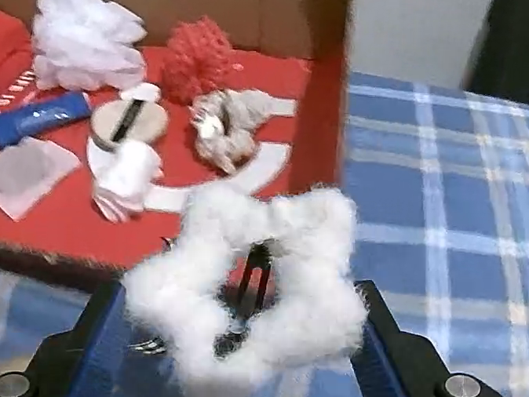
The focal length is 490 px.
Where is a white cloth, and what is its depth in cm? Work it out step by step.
Pixel: (121, 182)
Endpoints: (106, 218), (141, 142)
Span in pixels = sqrt((141 - 106)^2 + (218 - 142)^2) = 84 px
Physical span: about 4.9 cm
Distance = focal length * physical span / span in pixels = 490 * 4.9 / 84 = 28.6 cm
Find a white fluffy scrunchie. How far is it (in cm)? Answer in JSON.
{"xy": [317, 313], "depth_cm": 10.2}
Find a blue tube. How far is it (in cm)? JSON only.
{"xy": [47, 115], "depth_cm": 32.9}
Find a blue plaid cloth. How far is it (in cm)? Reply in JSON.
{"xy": [518, 238], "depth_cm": 25.4}
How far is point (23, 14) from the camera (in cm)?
43.6
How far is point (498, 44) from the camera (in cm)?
104.1
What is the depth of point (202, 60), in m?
0.329
